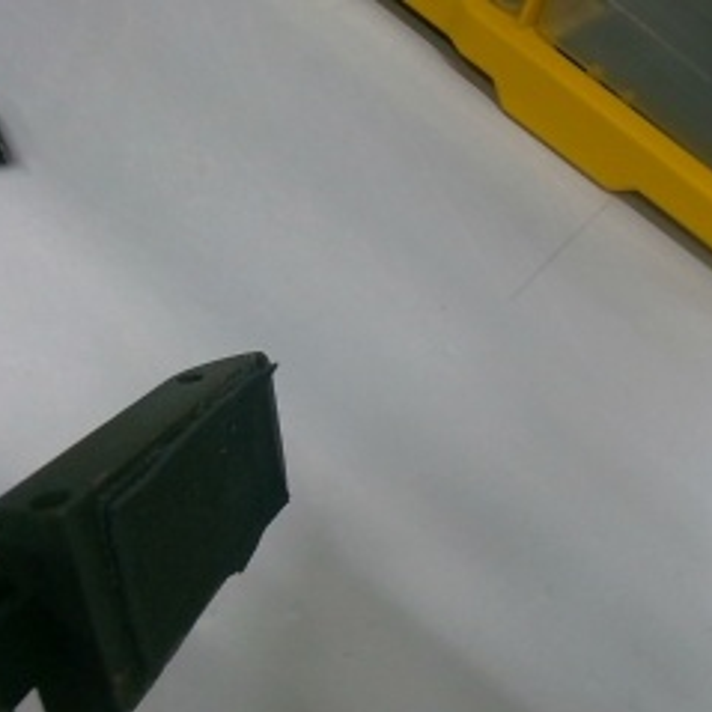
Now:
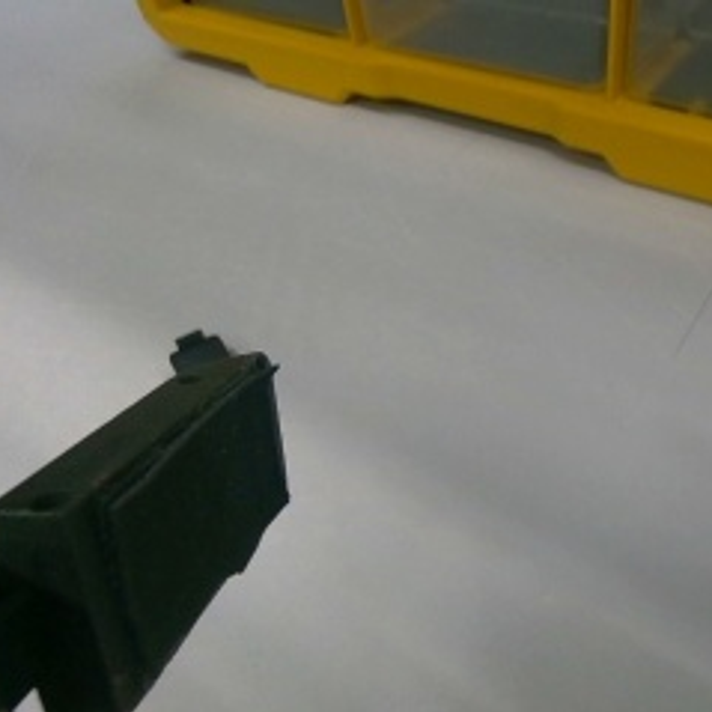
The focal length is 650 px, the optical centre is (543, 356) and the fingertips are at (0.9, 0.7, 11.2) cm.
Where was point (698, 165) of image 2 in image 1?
[579, 127]
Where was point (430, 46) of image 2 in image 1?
out of view
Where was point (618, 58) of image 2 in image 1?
out of view
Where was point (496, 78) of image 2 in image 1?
out of view
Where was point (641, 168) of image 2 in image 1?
[526, 106]
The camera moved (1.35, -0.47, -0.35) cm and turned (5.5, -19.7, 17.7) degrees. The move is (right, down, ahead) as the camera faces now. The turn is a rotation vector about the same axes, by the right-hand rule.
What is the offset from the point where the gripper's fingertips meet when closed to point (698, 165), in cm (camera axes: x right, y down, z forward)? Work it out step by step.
Same point in image 1: (579, 127)
Lens distortion: small
Corrected for the turn = (579, 127) rotated by (-5.5, 19.7, -17.7) degrees = (741, 148)
Parallax in x = 741 - 698 = 43 px
Pixels from centre = 741 - 543 = 198 px
Depth = (focal length · move right - pixels from centre · move ahead) / parallax = (650 · 1.35 - 198 · (-0.35)) / 43 = (877.5 - (-69.3)) / 43 = 946.8 / 43 = 22.0 cm
Right of the camera = (x - centre x) · depth / focal length = (698 - 543) · 22.0 / 650 = 5.2 cm
Down from the camera = (y - centre y) · depth / focal length = (165 - 356) · 22.0 / 650 = -6.5 cm
Offset = (right, down, depth) - fingertips = (5.2, -6.5, 22.0) - (0.9, 0.7, 11.2) = (4.3, -7.2, 10.8) cm
Between the fingers? no
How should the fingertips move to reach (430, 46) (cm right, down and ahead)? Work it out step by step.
Same point in image 1: out of view, so can't triangulate
Depth ≈ 25.9 cm
Right of the camera ≈ -4.6 cm
Down from the camera ≈ -12.5 cm
Offset = (right, down, depth) - fingertips = (-4.6, -12.5, 25.9) - (0.9, 0.7, 11.2) = (-5.5, -13.2, 14.7) cm
Between the fingers? no
